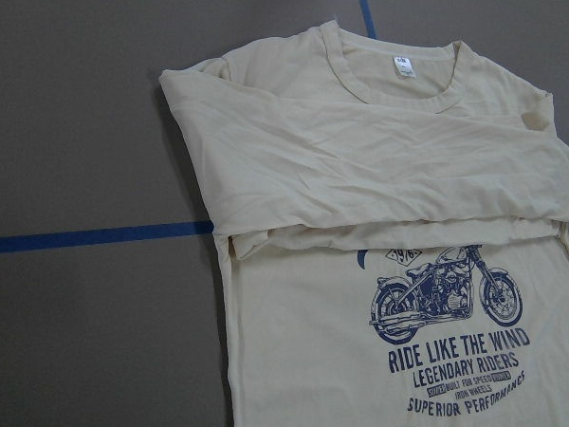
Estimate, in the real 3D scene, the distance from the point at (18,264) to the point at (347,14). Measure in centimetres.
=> 37.3 cm
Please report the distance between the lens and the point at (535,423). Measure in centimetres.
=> 39.6 cm
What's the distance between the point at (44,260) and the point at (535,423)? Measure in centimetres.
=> 42.8 cm
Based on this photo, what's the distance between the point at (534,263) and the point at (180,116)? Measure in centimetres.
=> 37.9 cm
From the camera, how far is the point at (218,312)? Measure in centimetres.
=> 31.9 cm
